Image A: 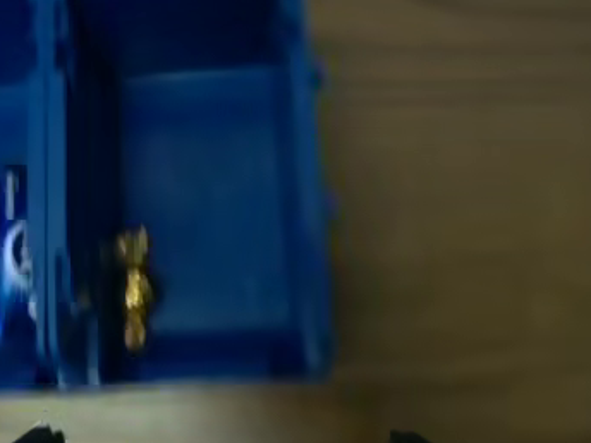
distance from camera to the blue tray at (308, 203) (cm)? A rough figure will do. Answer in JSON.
{"estimate_cm": 20}
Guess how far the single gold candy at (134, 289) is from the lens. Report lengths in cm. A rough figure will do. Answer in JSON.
{"estimate_cm": 26}
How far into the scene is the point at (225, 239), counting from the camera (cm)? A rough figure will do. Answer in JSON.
{"estimate_cm": 28}
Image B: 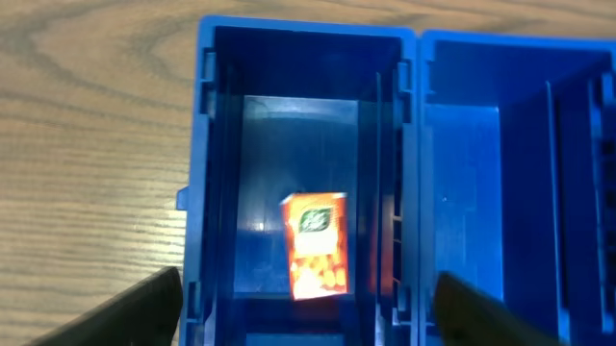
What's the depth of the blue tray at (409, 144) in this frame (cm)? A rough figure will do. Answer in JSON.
{"estimate_cm": 13}
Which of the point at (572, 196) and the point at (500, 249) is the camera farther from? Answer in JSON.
{"estimate": "point at (500, 249)"}
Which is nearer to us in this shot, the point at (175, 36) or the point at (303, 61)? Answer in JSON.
{"estimate": "point at (303, 61)"}
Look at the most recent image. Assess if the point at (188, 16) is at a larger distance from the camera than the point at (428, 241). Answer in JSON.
{"estimate": true}
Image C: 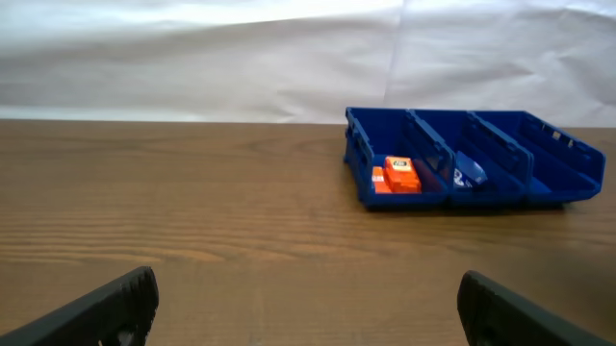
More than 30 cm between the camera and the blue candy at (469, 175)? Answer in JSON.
{"estimate": true}
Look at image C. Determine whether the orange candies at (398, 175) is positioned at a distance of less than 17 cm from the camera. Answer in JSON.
{"estimate": false}
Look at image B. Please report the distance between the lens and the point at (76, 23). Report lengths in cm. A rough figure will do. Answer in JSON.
{"estimate_cm": 22}
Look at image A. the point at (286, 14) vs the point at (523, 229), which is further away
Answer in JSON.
{"estimate": "point at (523, 229)"}
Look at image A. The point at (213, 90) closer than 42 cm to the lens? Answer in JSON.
{"estimate": true}
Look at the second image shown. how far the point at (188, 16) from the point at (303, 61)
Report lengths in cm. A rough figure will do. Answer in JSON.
{"estimate_cm": 11}
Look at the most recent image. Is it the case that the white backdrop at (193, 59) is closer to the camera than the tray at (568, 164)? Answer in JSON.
{"estimate": false}
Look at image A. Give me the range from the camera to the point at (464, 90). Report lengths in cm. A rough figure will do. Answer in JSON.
{"estimate_cm": 31}
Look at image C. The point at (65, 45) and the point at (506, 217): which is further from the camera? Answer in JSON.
{"estimate": "point at (65, 45)"}
